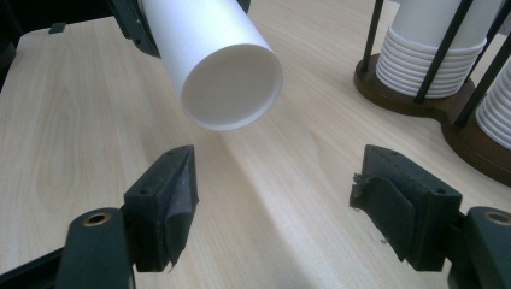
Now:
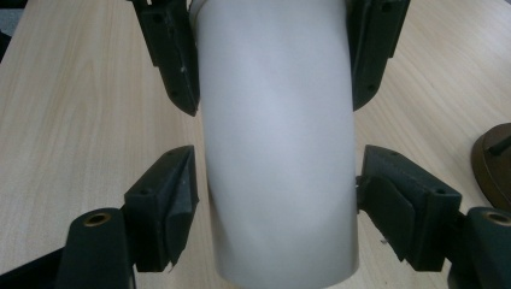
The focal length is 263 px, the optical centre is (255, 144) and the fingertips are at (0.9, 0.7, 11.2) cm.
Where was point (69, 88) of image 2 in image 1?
[52, 107]
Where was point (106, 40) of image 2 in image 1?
[76, 73]
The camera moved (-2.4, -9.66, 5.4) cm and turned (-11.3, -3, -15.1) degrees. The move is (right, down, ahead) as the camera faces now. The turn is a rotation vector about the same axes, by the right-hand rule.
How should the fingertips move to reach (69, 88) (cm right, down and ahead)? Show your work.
Same point in image 1: (52, 107)
Lens distortion: small
Without the rotation = (52, 107) rotated by (11.3, 3, 15.1) degrees = (84, 2)
Shift in y = 2 − 88 = -86 px
Pixels from centre = 2 − 144 = -142 px
Depth = (focal length × move down − pixels from centre × move ahead) / shift = (263 × (-9.66) − (-142) × 5.4) / (-86) = (-2540.58 − (-766.8)) / (-86) = -1773.78 / (-86) = 20.6 cm
Right of the camera = (x − centre x) × depth / focal length = (69 − 255) × 20.6 / 263 = -14.6 cm
Down from the camera = (y − centre y) × depth / focal length = (88 − 144) × 20.6 / 263 = -4.4 cm
From the fingertips = (right, down, depth) − fingertips = (-14.6, -4.4, 20.6) − (0.9, 0.7, 11.2) = (-15.5, -5.1, 9.4) cm
Between the fingers? no
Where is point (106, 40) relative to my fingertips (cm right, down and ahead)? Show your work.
Same point in image 1: (76, 73)
Lens distortion: small
Without the rotation = (76, 73) rotated by (11.3, 3, 15.1) degrees = (113, -29)
Shift in y = -29 − 40 = -69 px
Pixels from centre = -29 − 144 = -173 px
Depth = (focal length × move down − pixels from centre × move ahead) / shift = (263 × (-9.66) − (-173) × 5.4) / (-69) = (-2540.58 − (-934.2)) / (-69) = -1606.38 / (-69) = 23.3 cm
Right of the camera = (x − centre x) × depth / focal length = (106 − 255) × 23.3 / 263 = -13.2 cm
Down from the camera = (y − centre y) × depth / focal length = (40 − 144) × 23.3 / 263 = -9.2 cm
From the fingertips = (right, down, depth) − fingertips = (-13.2, -9.2, 23.3) − (0.9, 0.7, 11.2) = (-14.1, -9.9, 12.1) cm
Between the fingers? no
